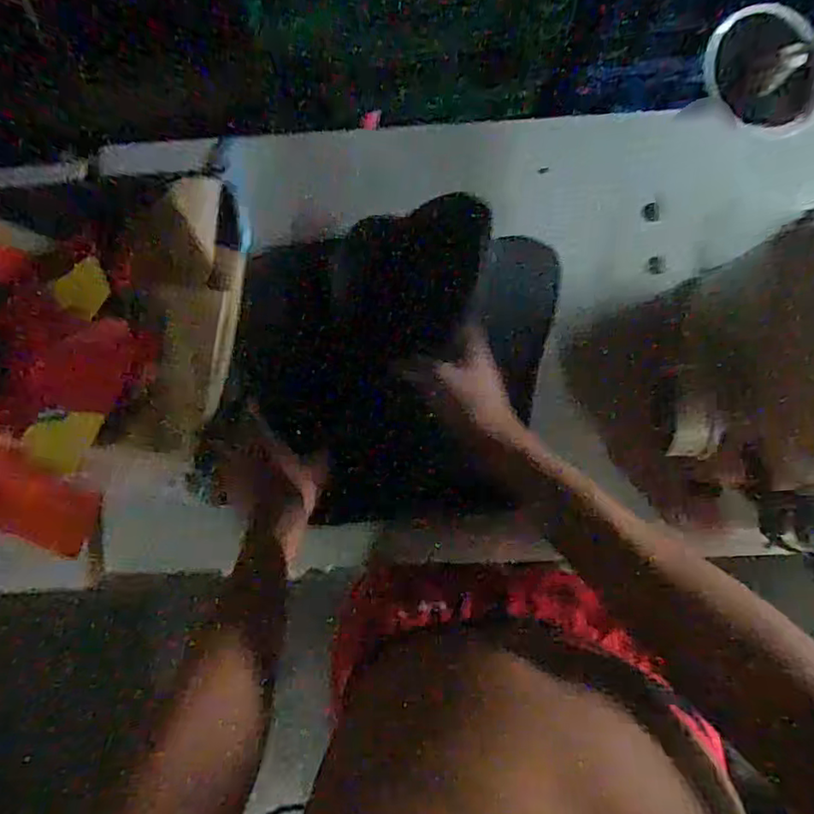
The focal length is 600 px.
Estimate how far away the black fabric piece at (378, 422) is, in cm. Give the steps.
Opposite edges: (457, 191), (457, 509)
Real size: about 33.6 cm
Apparent size = 509 - 191 = 318 px
Distance = focal length * real size / apparent size = 600 * 33.6 / 318 = 63.4 cm
